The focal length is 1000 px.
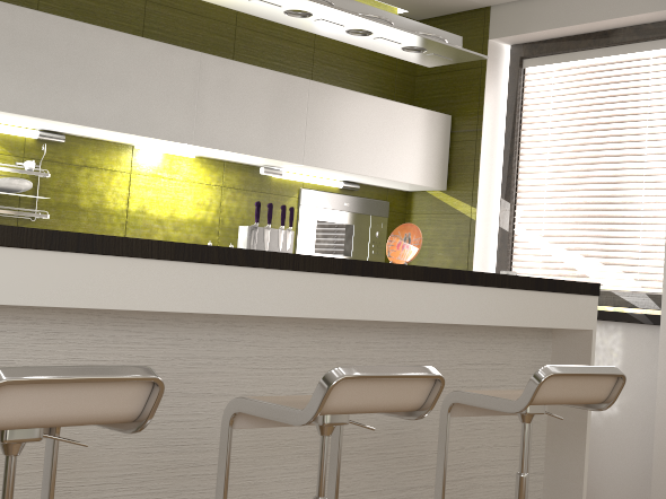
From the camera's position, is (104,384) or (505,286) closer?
(104,384)

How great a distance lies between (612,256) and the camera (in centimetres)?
507

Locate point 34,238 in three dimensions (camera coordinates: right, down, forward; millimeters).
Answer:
(-746, -27, 2545)

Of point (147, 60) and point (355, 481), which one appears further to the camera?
point (147, 60)

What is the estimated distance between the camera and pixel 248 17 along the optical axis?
518 centimetres

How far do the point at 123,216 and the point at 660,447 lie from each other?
2.68 m

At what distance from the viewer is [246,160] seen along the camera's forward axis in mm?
5032

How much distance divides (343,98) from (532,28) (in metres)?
1.11

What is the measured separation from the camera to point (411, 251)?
4.07 meters

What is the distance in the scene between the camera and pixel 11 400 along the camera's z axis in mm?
1882

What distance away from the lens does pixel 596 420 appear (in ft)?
15.9

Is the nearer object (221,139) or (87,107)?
(87,107)

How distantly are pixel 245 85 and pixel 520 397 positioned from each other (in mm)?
2390

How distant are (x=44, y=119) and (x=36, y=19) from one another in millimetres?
400

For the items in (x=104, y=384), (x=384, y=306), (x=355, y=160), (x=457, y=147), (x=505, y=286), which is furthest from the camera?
(x=457, y=147)

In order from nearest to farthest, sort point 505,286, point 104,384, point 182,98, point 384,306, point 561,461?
point 104,384
point 384,306
point 505,286
point 561,461
point 182,98

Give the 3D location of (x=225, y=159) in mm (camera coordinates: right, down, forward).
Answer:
(-540, -452, 5056)

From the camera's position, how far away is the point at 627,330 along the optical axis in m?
4.75

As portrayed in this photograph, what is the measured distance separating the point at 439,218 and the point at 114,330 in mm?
3100

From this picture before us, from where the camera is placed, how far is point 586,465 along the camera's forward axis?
4127mm

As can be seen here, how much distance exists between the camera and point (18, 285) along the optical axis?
2.53 m

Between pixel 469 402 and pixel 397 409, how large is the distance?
0.60 metres

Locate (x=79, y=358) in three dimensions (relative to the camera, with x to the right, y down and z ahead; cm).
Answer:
(-71, 31, 286)
